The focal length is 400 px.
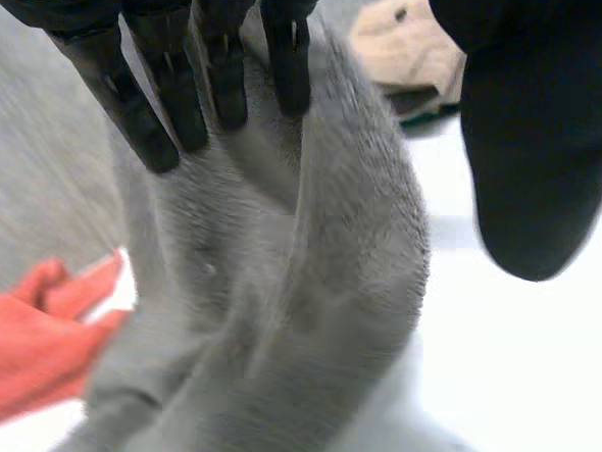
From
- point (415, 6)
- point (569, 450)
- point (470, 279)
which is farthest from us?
point (415, 6)

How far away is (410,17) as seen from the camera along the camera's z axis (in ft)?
1.803

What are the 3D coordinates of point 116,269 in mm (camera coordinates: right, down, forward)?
(-272, 65, 584)

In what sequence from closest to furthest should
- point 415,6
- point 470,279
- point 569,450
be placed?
point 569,450 → point 470,279 → point 415,6

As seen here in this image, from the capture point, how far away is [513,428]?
0.214m

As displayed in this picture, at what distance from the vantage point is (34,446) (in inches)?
12.14

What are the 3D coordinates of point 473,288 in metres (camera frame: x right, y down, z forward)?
(0.130, 0.047, 0.301)

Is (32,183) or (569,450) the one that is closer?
(569,450)

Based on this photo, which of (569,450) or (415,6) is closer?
(569,450)

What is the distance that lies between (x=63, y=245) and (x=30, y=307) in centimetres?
23.3

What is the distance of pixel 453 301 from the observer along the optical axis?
0.974 feet

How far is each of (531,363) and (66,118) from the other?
71.7cm

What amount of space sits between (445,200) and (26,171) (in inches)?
24.70

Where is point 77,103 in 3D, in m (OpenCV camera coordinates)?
(-0.373, -0.204, 0.660)

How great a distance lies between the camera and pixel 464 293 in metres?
0.301

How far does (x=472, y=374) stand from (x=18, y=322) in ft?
1.529

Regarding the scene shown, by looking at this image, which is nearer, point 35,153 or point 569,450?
point 569,450

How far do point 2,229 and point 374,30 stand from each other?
25.40 inches

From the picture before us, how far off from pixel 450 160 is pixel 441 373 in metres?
0.285

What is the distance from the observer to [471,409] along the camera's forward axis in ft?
0.746

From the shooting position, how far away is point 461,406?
23.0 cm

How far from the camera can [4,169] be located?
0.612m

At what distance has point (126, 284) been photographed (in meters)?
0.525
